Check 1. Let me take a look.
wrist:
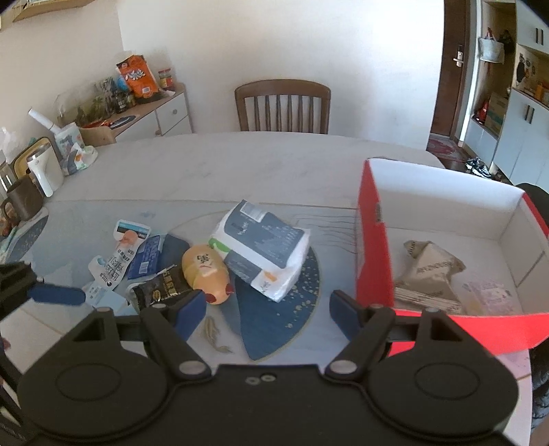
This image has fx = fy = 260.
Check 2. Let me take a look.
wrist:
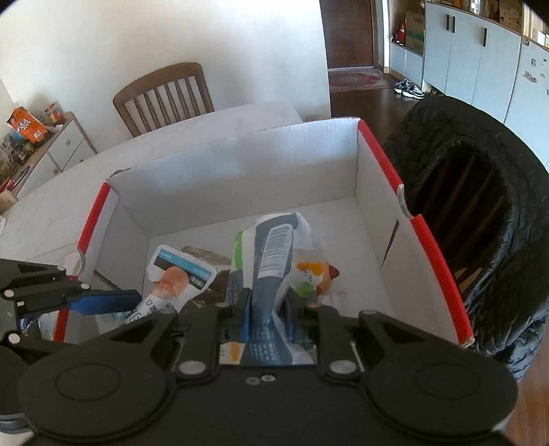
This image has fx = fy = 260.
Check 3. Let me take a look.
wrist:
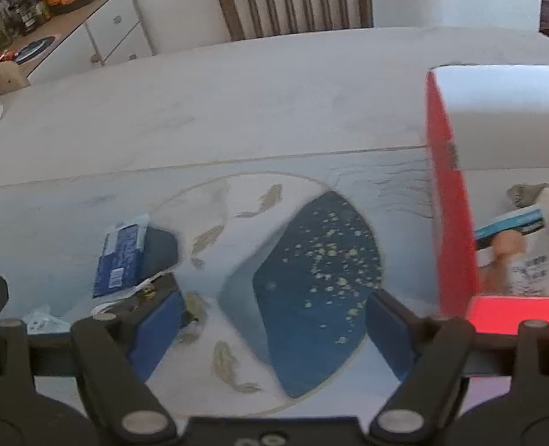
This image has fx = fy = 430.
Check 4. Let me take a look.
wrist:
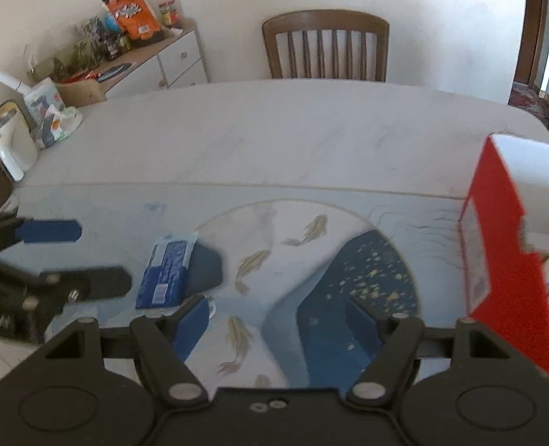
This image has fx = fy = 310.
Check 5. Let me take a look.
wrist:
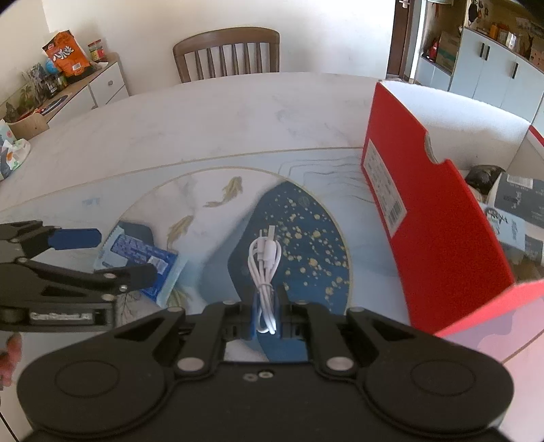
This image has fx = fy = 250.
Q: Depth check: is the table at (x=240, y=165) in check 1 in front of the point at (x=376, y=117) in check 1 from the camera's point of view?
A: Yes.
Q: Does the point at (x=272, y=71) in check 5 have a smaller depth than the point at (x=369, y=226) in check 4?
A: No.
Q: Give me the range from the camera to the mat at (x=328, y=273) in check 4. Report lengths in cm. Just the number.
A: 26.5
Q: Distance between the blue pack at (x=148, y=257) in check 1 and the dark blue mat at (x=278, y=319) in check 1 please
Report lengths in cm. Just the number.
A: 18.9
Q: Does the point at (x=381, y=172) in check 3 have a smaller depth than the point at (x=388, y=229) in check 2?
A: No.
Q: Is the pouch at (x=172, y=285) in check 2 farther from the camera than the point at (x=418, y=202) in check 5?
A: Yes.
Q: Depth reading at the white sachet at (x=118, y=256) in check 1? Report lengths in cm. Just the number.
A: 31.9
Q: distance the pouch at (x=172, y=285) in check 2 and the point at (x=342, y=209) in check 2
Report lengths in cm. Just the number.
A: 19.9
